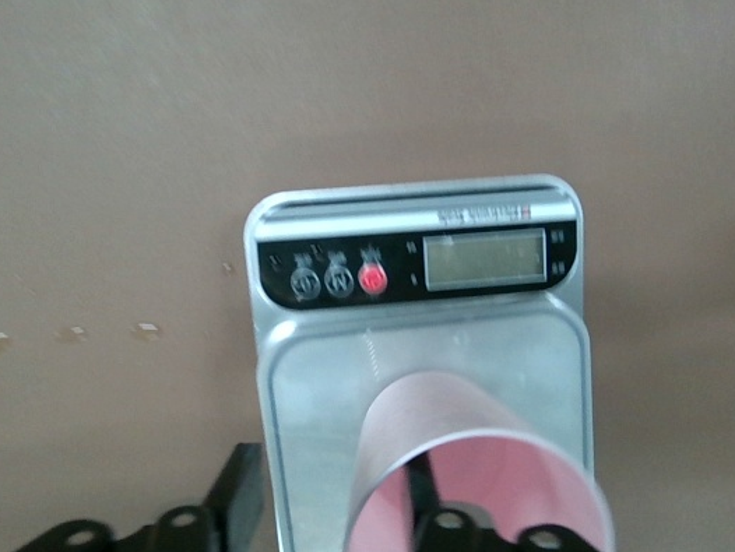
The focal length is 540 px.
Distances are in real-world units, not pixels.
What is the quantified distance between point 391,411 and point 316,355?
0.152 feet

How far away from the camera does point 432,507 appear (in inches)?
4.89

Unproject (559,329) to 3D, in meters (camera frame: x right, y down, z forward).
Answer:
(0.083, 0.023, 0.234)

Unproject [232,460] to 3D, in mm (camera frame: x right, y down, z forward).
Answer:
(-37, 50, 147)

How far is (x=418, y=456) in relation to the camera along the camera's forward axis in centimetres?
15.3

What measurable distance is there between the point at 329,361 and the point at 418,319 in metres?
0.04

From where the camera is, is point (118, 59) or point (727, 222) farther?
point (727, 222)

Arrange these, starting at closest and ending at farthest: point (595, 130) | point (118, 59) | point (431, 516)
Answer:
1. point (431, 516)
2. point (118, 59)
3. point (595, 130)

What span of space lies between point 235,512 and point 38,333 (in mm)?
169

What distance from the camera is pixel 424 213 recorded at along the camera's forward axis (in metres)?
0.23

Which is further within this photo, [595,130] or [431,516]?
[595,130]

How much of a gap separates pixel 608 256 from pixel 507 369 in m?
0.08

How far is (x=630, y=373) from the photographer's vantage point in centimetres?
27.9

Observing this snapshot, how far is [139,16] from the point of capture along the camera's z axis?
230mm

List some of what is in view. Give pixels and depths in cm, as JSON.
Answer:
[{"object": "cup", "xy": [472, 489], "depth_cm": 22.5}]

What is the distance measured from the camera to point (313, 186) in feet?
0.82

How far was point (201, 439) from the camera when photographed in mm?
269

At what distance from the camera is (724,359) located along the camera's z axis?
0.28 meters
